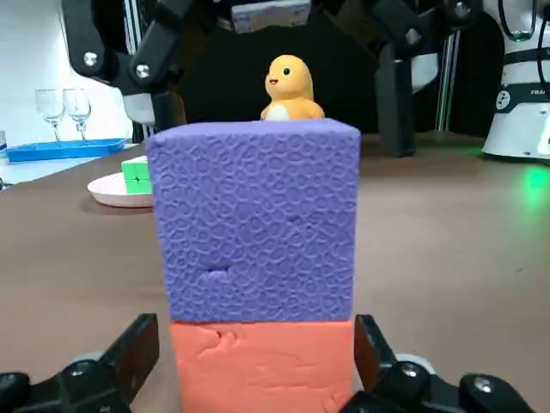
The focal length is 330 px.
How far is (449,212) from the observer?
0.393 metres

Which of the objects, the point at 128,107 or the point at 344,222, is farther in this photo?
the point at 128,107

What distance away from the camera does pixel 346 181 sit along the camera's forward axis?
0.095m

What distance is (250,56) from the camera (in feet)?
4.006

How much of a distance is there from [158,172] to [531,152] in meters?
0.763

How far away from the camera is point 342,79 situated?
1.254 metres

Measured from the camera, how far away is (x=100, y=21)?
19.9 centimetres

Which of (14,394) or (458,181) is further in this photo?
(458,181)

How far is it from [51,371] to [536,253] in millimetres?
361

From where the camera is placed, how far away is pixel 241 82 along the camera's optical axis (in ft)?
4.101

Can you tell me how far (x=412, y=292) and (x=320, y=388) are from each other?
14.3 centimetres

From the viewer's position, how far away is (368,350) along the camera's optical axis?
117 millimetres

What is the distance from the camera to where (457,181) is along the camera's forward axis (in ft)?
1.730

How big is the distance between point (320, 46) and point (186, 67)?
1.125 metres

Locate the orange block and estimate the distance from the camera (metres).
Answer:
(262, 366), 0.112 metres

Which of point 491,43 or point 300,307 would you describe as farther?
point 491,43

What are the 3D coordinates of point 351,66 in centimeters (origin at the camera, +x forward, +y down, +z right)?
(124.0, -54.0, 27.8)

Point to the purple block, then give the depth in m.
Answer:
(258, 220), 0.099 m

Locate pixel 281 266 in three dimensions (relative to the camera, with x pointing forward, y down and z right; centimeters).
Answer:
(10.2, 1.7, 0.2)
